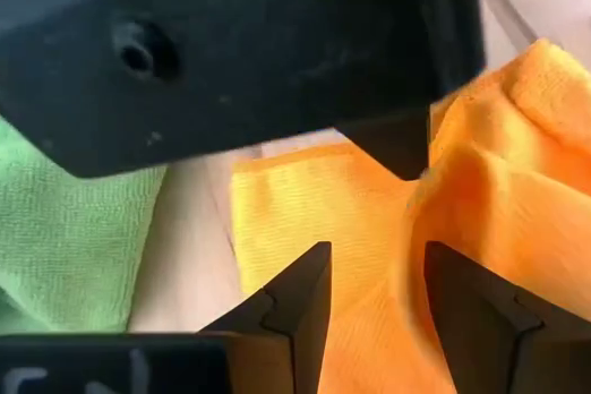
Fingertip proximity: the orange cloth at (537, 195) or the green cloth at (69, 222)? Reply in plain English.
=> Go with the orange cloth.
